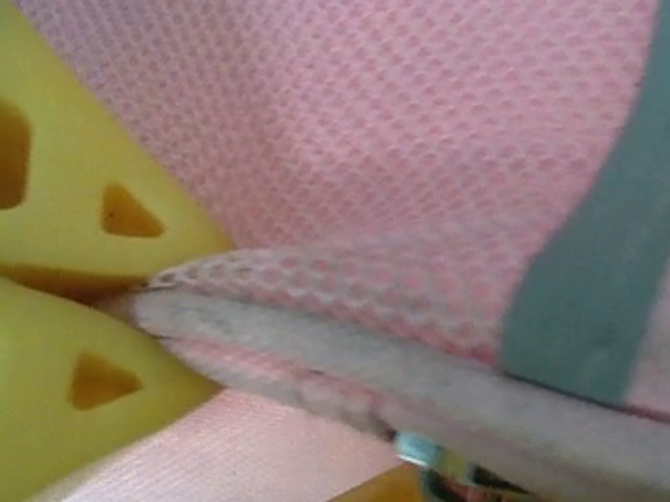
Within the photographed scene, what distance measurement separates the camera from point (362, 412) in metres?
0.07

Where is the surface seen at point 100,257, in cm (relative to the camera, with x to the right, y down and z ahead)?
(-2.0, 0.0, 7.5)

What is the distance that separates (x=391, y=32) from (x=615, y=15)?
25 mm

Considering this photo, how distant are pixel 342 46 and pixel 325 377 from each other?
4.0 centimetres

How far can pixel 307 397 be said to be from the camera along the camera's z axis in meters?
0.07

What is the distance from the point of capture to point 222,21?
9.8 cm

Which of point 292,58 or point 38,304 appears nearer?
point 38,304

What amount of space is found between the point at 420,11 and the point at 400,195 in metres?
0.02

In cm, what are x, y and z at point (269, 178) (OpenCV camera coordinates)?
(-0.7, -0.8, 9.6)

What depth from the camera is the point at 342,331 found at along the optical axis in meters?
0.07

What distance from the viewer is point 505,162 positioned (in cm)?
8.4

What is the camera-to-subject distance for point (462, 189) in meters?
0.09

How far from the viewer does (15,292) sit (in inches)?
2.80

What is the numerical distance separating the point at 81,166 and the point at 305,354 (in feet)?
0.09

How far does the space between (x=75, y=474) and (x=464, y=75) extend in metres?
0.05

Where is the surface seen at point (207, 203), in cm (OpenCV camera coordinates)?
(-1.5, -0.6, 10.2)

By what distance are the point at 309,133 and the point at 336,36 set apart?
11 mm

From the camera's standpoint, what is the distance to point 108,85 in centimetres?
10.4

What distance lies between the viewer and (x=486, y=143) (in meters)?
0.09

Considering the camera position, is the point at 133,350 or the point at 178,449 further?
the point at 178,449

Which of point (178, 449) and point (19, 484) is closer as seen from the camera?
point (19, 484)
